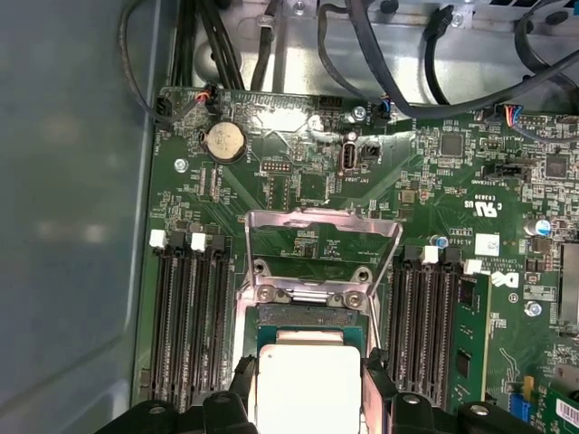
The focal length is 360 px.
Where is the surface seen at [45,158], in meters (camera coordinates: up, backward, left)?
(0.021, -0.117, 0.080)

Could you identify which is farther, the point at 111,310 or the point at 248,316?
the point at 248,316

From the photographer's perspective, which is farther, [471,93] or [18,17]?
[471,93]

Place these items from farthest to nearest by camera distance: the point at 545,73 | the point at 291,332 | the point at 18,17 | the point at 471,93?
the point at 471,93
the point at 545,73
the point at 291,332
the point at 18,17

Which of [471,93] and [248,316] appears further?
[471,93]

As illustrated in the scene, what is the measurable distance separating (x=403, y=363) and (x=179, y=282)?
0.127 meters

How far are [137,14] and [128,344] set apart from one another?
0.166 m

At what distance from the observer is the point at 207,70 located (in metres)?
0.215

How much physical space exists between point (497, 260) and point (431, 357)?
0.209ft

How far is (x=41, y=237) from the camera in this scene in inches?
4.63

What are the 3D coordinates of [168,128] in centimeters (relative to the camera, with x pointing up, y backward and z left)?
(5.1, -19.6, 6.6)

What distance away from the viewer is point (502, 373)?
0.631ft

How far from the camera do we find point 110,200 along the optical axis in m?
0.162

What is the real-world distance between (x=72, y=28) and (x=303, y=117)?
112 mm

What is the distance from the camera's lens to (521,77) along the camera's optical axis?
0.212 meters

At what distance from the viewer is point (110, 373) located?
0.571ft

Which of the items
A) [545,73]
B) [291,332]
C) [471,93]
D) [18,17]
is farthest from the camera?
[471,93]

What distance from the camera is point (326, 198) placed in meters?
0.197

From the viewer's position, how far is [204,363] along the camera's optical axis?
191 mm

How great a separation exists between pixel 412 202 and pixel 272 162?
0.079 meters

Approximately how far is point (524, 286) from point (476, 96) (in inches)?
4.45

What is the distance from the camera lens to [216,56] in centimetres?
21.0

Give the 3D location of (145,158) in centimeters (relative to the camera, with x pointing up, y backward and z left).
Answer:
(3.4, -19.2, 7.7)
